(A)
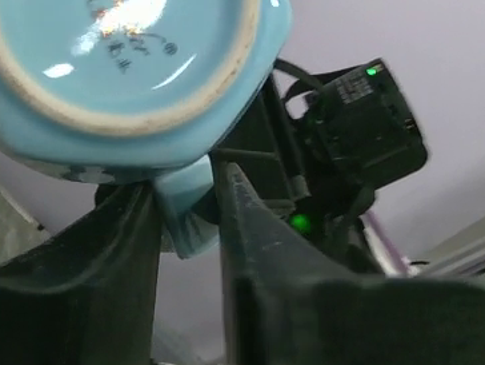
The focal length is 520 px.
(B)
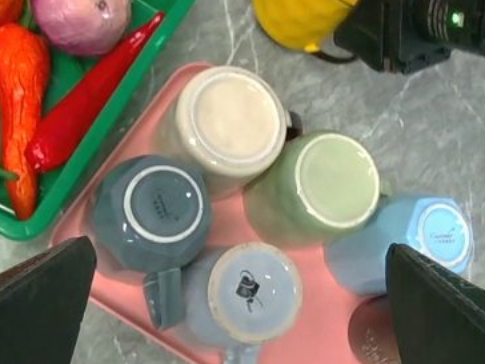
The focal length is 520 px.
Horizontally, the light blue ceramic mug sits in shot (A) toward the left.
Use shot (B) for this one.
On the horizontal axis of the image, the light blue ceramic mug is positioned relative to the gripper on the right.
